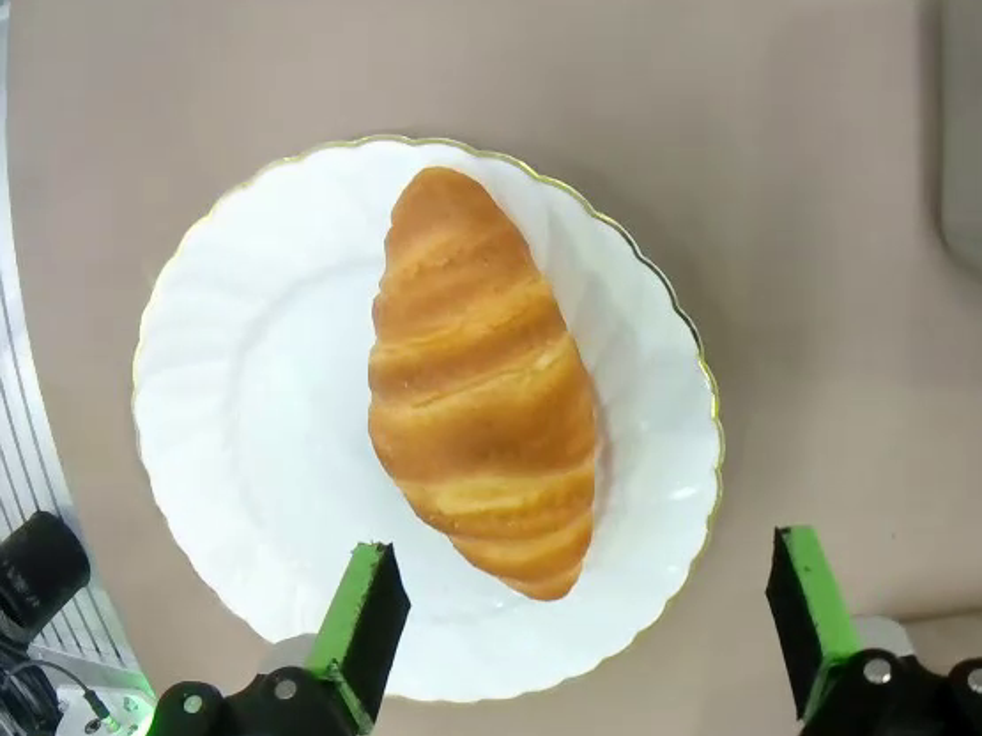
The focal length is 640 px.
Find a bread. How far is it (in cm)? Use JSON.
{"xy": [482, 404], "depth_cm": 17.1}
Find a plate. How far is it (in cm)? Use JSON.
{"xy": [229, 418], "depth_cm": 22.4}
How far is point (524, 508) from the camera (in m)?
0.185
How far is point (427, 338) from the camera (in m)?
0.171
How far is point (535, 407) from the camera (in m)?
0.173
